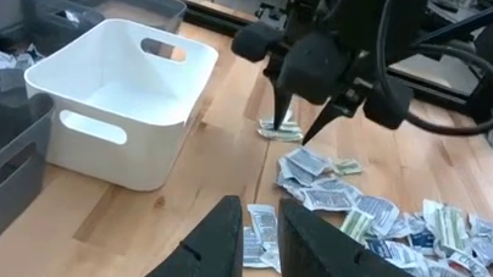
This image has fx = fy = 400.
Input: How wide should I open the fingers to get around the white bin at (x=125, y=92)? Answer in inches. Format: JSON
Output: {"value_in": 5.8}
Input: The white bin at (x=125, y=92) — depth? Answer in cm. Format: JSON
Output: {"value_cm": 50.2}
